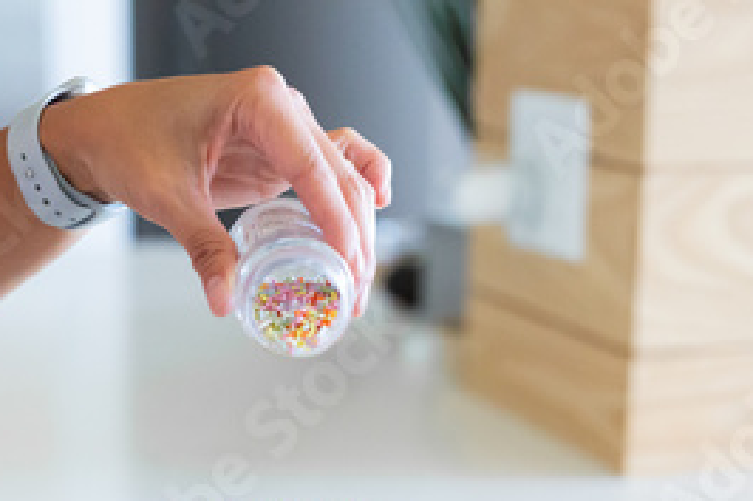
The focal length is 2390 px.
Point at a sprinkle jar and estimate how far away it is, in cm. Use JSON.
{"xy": [290, 281], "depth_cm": 96.3}
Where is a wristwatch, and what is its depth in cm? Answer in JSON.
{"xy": [46, 171], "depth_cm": 105.2}
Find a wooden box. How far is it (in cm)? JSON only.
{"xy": [726, 397], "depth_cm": 155.7}
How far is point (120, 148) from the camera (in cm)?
100.1
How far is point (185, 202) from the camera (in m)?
0.967
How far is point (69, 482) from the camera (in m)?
1.496
